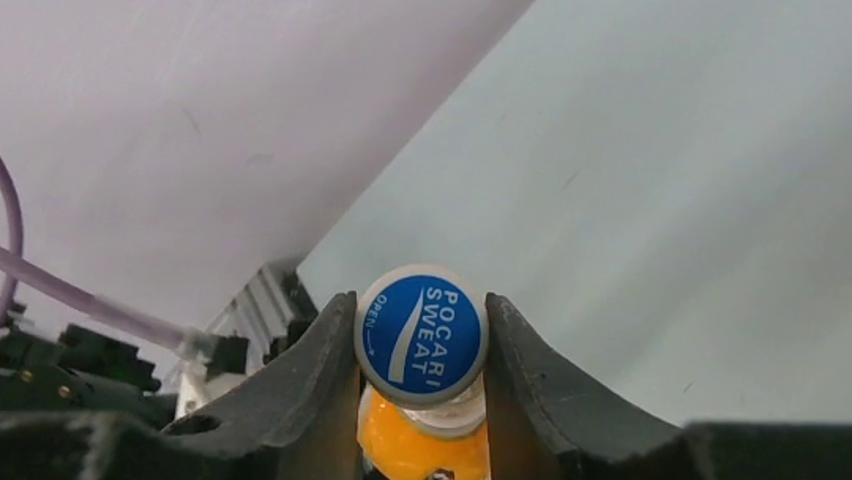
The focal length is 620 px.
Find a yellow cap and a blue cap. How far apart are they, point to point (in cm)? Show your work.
Yellow cap: at (428, 463), depth: about 20.1 cm
Blue cap: at (420, 337), depth: about 12.6 cm
Offset across the image: about 5.4 cm
Depth offset = 20.1 - 12.6 = 7.5 cm
Total distance = sqrt(offset across the image^2 + depth offset^2) = sqrt(5.4^2 + 7.5^2) = 9.2 cm
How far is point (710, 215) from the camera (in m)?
0.533
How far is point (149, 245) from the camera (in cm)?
78.3
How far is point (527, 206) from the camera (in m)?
0.655
